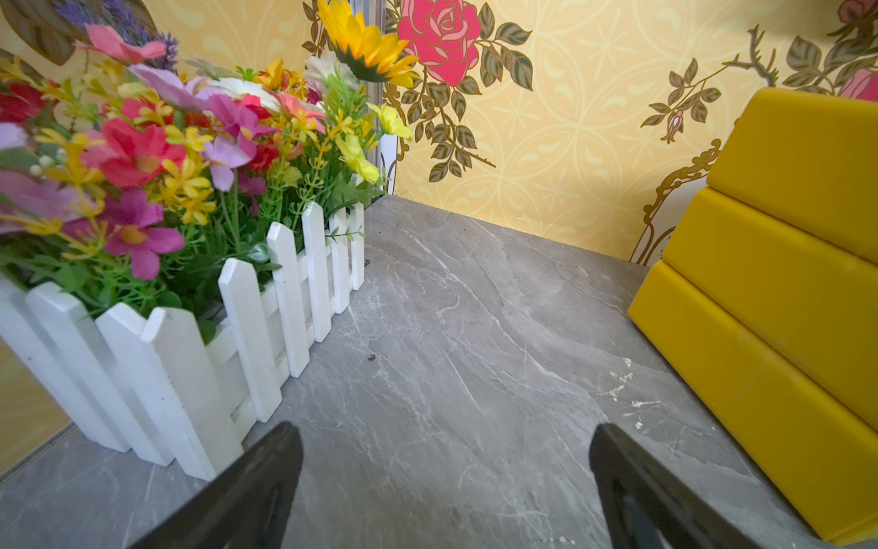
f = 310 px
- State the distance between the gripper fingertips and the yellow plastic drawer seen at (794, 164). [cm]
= 29.6
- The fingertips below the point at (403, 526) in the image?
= no
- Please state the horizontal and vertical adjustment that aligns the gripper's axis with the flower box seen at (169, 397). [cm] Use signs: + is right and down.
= -12.0, 2.1
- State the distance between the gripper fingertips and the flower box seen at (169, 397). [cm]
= 12.7
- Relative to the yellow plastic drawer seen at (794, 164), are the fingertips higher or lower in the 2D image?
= lower
